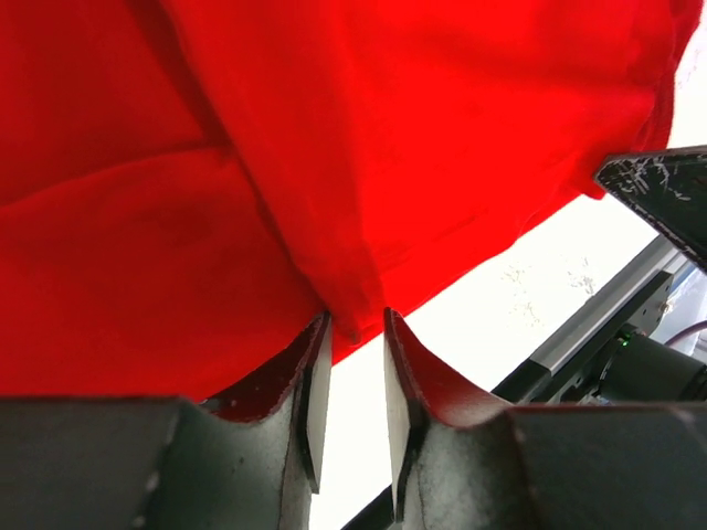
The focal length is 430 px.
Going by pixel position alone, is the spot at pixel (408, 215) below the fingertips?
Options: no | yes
no

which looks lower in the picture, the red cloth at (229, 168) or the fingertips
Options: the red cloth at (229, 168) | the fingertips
the fingertips

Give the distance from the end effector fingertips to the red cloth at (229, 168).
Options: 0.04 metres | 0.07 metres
0.07 metres

